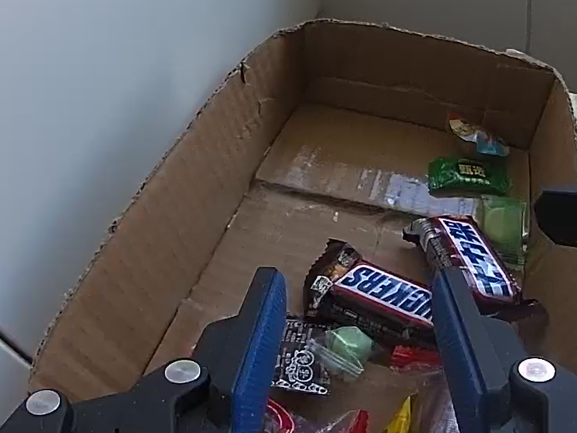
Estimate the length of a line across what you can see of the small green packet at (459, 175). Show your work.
True size ≈ 4.7 cm
Edge pixels: (427, 175), (508, 176)
Size in the image = √((508 − 427)² + (176 − 175)²) = 81 px
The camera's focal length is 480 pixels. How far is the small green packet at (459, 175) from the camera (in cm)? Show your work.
Distance from the camera = focal length × true size ÷ size in the image = 480 × 4.7 ÷ 81 = 27.9 cm
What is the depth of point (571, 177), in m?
0.20
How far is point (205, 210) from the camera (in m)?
0.22
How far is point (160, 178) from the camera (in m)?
0.19
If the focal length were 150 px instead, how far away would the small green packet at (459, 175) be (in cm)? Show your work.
Distance from the camera = focal length × true size ÷ size in the image = 150 × 4.7 ÷ 81 = 8.7 cm
